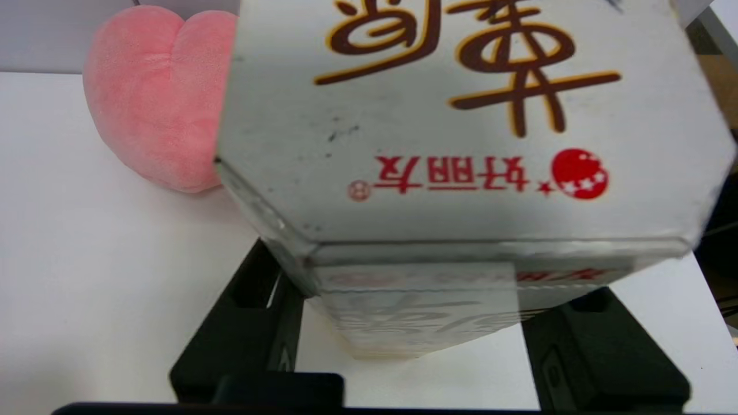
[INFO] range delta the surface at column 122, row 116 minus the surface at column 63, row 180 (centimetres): -5
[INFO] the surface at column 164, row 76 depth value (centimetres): 21
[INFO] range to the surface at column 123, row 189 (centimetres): 26
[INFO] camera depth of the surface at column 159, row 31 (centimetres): 22
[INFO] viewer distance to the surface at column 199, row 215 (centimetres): 26
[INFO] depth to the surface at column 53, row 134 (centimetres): 27
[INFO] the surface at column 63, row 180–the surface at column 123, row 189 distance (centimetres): 4
